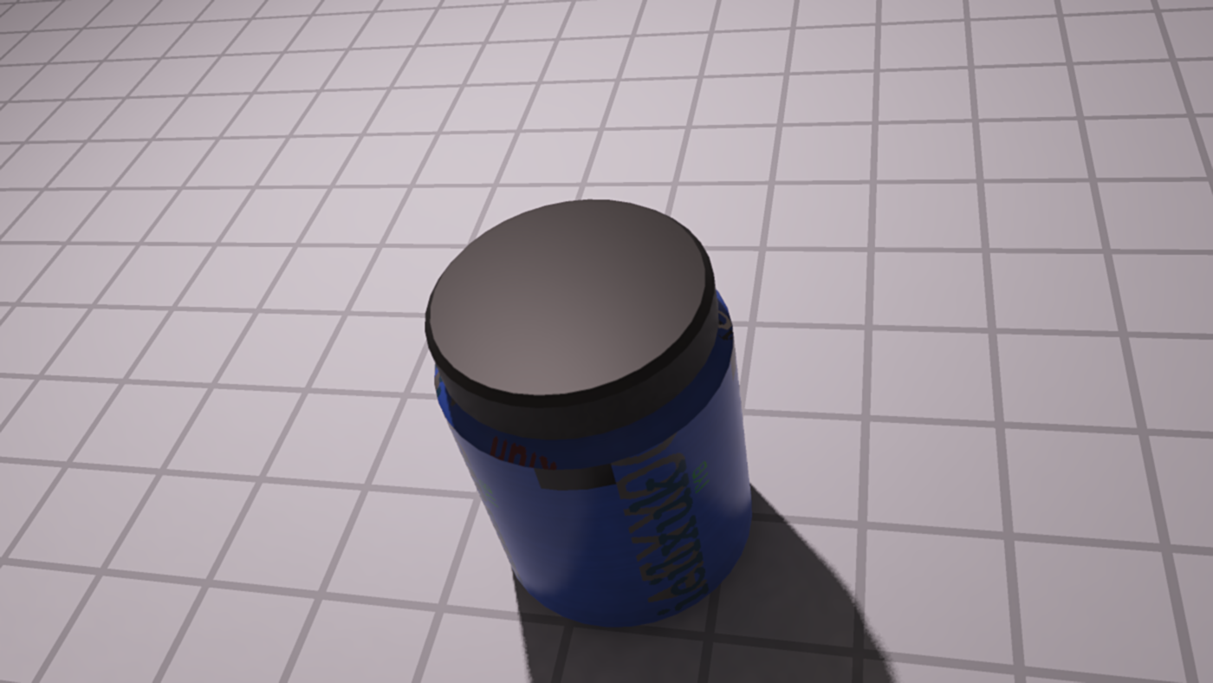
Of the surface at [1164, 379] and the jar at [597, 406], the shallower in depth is the jar at [597, 406].
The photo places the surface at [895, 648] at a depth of 10.3 inches.
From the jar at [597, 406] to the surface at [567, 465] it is 0.7 inches.
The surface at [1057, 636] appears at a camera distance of 10.1 inches.
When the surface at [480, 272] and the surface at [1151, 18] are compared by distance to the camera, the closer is the surface at [480, 272].
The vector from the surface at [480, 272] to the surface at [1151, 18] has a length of 14.1 inches.
